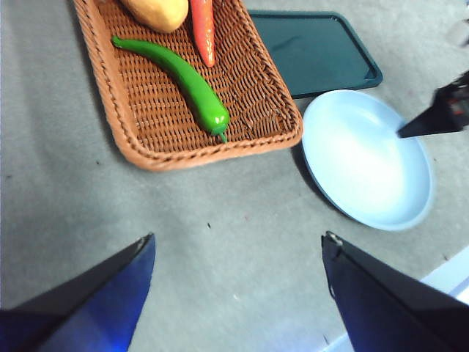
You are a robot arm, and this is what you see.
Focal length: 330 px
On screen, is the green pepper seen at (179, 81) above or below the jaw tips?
above
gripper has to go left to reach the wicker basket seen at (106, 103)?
yes
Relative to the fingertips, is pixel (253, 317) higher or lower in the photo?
lower
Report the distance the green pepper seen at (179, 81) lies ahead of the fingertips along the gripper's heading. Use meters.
0.271 m
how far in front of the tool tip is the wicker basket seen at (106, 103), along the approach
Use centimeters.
18.4 cm
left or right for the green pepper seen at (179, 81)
left
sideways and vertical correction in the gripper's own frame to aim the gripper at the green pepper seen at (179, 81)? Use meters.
left 0.067 m and up 0.040 m
